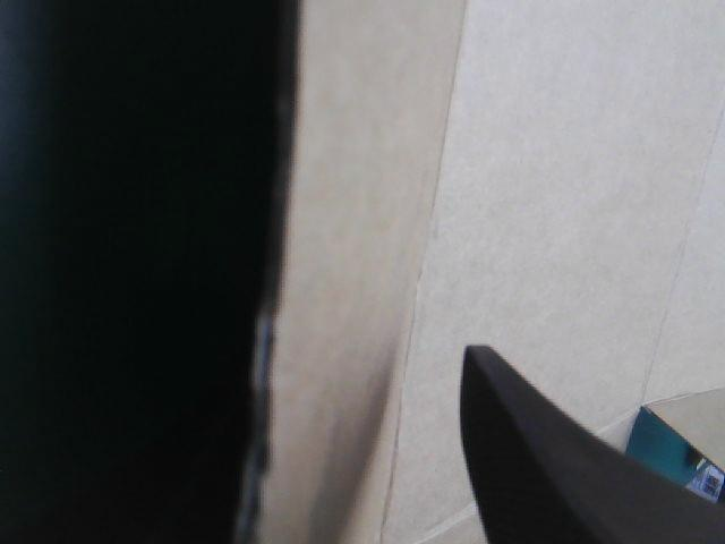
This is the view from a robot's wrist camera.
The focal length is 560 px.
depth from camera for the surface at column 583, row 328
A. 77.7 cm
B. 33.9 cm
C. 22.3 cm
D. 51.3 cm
C
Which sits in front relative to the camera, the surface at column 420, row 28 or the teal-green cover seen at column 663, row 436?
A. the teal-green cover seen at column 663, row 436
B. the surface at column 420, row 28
B
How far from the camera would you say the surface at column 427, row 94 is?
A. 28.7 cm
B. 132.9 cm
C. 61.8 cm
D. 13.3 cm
D
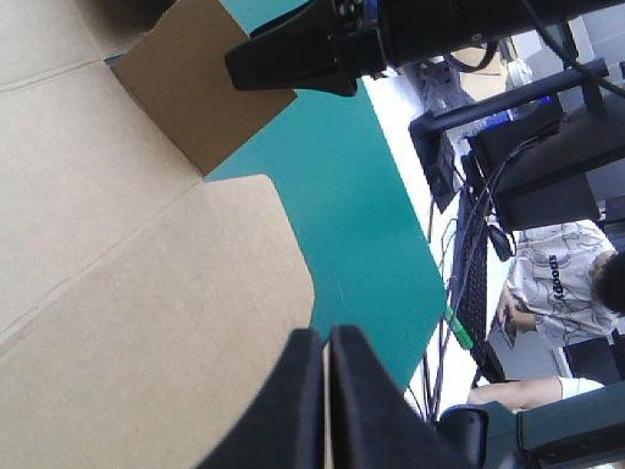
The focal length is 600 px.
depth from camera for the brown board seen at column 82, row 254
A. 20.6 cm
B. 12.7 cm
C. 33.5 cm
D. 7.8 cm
C
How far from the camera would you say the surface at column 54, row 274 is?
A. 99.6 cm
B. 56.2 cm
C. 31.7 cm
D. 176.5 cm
C
